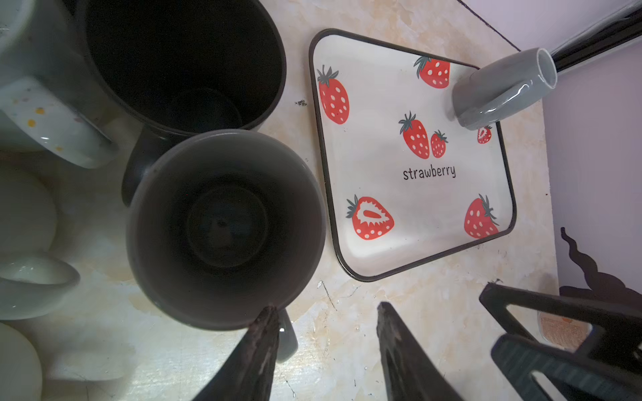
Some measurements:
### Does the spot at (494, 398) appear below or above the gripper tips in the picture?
Below.

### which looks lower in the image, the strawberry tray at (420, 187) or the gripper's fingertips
The gripper's fingertips.

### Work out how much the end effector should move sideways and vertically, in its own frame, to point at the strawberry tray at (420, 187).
Right: 13.2 cm / down: 4.4 cm.

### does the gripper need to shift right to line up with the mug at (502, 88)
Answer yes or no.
Yes.

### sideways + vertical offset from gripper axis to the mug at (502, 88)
Right: 24.4 cm / up: 6.8 cm.

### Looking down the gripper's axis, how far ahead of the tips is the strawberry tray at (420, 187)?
21.1 cm.

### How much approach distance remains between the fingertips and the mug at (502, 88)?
26.4 cm.

